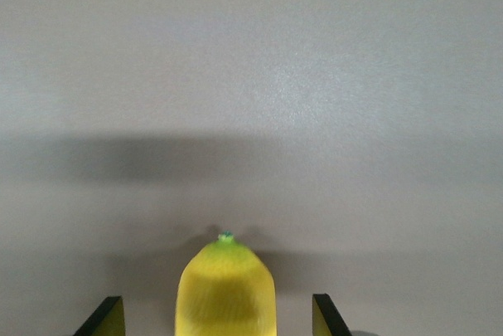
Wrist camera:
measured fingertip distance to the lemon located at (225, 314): 1.0 centimetres
